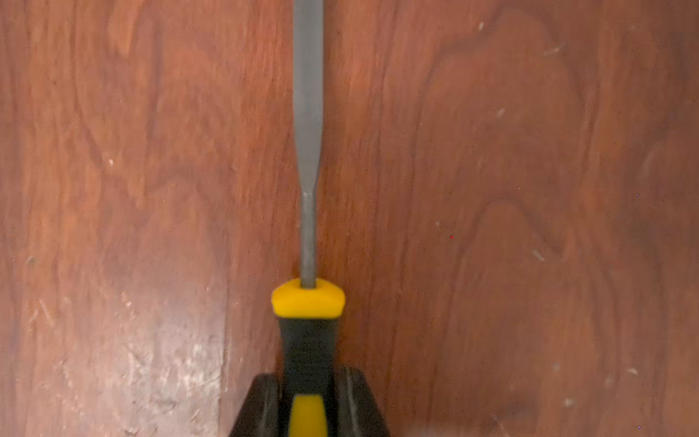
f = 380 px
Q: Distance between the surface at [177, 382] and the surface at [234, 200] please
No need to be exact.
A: About 2 inches.
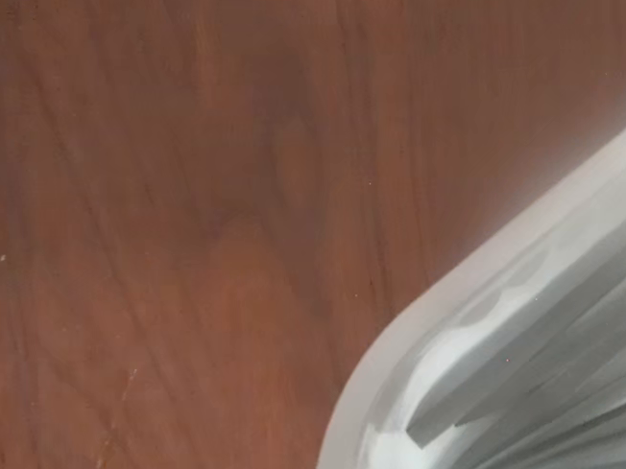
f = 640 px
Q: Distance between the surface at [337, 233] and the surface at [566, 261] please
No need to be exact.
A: About 3 inches.
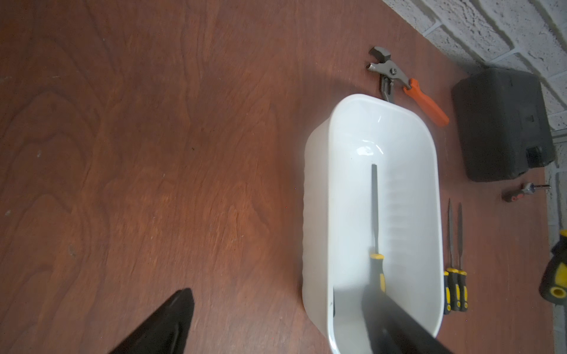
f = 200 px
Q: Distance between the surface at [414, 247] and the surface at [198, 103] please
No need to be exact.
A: About 12 inches.
